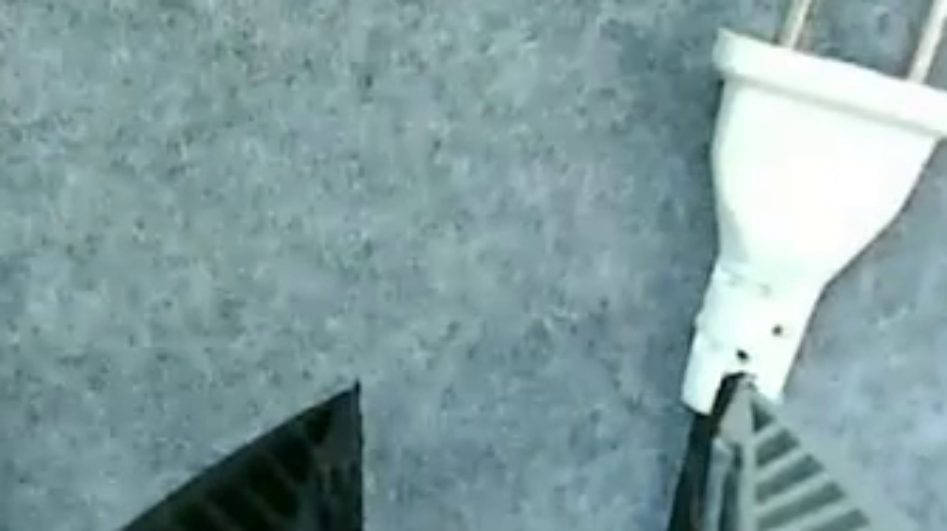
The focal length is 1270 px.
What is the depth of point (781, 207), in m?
0.12
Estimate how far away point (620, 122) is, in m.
0.14
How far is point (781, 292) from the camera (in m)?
0.13
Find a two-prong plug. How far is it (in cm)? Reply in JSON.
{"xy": [809, 173], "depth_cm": 12.0}
